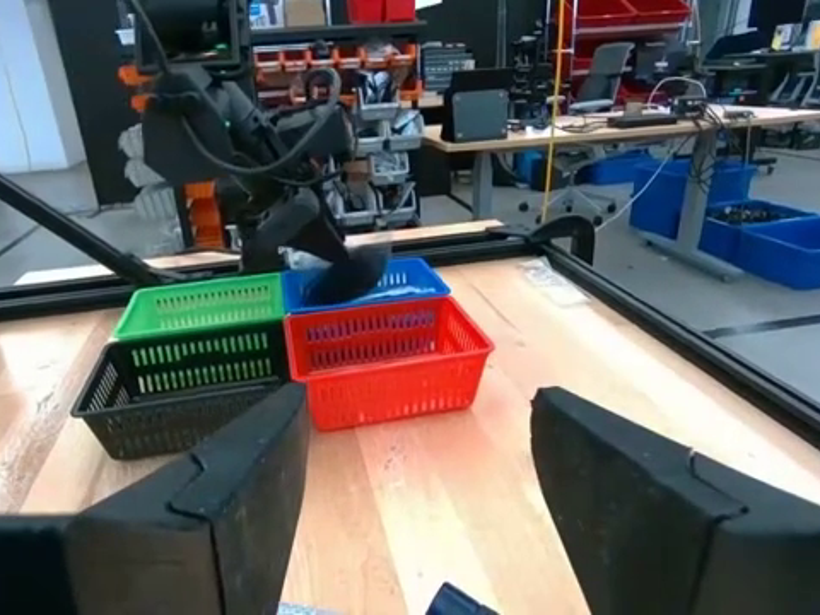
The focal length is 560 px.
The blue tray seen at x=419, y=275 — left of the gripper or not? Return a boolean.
False
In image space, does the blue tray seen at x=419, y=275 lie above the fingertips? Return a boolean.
True.
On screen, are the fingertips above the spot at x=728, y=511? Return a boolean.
True.
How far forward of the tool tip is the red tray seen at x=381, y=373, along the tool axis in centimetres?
To be level with the red tray seen at x=381, y=373, the gripper must still advance 25.9 cm.
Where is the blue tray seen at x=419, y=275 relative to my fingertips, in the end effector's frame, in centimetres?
Measured from the fingertips in the end effector's frame, the blue tray seen at x=419, y=275 lies 4.3 cm right, 10.4 cm down and 43.2 cm forward.
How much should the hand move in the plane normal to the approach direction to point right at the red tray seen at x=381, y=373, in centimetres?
The in-plane displacement from the gripper axis to the red tray seen at x=381, y=373 amounts to 0.1 cm right and 12.4 cm down.
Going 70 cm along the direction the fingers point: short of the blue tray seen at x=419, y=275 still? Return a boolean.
False
